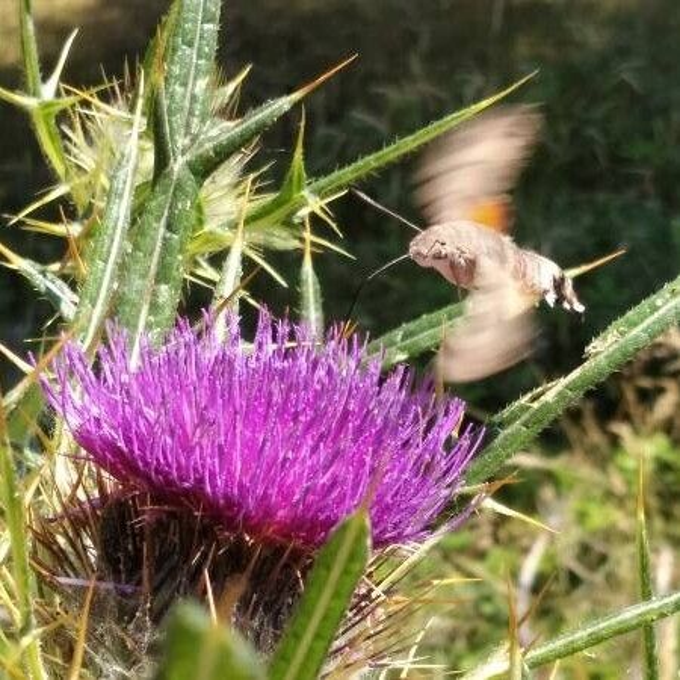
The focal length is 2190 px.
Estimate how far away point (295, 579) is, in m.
0.370
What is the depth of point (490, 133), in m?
0.457
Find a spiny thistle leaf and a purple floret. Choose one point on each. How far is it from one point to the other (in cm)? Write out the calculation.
Spiny thistle leaf: pixel (370, 162), depth ≈ 39.5 cm
Purple floret: pixel (269, 431), depth ≈ 36.4 cm
Difference in the image plane ≈ 5.0 cm
Depth difference = 39.5 - 36.4 = 3.1 cm
Total distance = sqrt(difference in the image plane^2 + depth difference^2) = sqrt(5.0^2 + 3.1^2) = 5.9 cm
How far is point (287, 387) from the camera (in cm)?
37.5
